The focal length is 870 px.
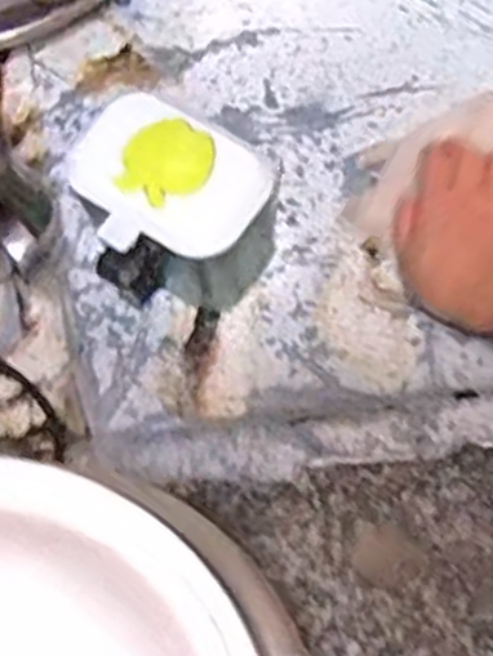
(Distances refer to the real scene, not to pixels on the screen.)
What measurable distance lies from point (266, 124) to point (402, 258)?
0.460ft

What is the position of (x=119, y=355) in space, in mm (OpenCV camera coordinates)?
(-80, 18, 555)

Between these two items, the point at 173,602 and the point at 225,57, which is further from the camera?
the point at 225,57

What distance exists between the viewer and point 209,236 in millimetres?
497

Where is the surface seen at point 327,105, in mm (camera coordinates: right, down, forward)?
(57, -154, 624)

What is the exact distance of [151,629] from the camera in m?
0.287

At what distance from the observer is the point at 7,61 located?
64.5 cm

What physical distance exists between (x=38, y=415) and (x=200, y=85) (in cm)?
26.0

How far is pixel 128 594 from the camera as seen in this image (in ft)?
0.955

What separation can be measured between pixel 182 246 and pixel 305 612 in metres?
0.216

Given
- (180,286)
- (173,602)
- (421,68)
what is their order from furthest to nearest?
1. (421,68)
2. (180,286)
3. (173,602)

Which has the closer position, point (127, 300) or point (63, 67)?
point (127, 300)

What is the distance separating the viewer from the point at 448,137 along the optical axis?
599 mm

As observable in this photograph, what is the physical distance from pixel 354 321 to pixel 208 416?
4.39 inches

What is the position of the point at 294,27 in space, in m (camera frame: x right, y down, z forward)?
(0.036, -0.215, 0.651)

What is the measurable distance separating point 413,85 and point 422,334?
190 millimetres

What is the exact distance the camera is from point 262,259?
0.574 metres

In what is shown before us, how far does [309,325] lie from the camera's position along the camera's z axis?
554 millimetres

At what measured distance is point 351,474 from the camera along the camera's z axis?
0.498 meters

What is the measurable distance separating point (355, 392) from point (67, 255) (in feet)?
0.689

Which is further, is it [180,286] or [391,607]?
[180,286]

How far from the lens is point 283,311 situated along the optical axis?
0.559 meters

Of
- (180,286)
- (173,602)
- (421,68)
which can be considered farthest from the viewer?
(421,68)
